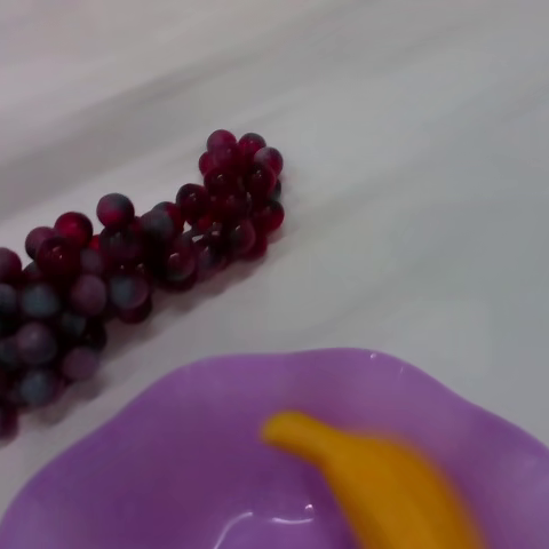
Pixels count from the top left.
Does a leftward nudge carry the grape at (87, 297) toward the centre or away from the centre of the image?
away from the centre
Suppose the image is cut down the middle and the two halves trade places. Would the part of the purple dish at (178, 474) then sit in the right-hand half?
yes
